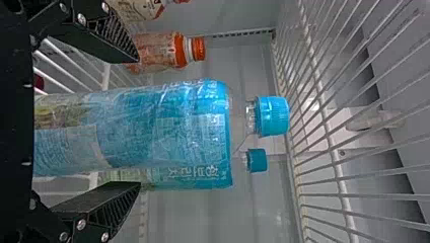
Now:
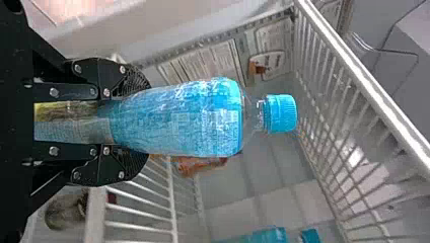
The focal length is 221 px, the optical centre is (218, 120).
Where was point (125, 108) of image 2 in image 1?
moved
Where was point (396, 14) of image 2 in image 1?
out of view
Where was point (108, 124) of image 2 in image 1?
moved
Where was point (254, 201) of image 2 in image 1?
hidden
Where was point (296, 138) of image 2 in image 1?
[271, 68]
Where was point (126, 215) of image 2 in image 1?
hidden
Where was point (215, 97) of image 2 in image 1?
moved
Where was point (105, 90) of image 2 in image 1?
moved
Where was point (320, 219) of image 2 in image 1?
[273, 152]
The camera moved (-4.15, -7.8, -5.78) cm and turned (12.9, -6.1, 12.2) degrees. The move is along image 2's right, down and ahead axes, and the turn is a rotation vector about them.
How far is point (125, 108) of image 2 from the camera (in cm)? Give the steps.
In image 1: it moved, so can't triangulate
Depth by eye ≈ 14.2 cm
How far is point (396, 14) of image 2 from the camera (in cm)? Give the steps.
In image 1: out of view, so can't triangulate
Depth by eye ≈ 39.4 cm
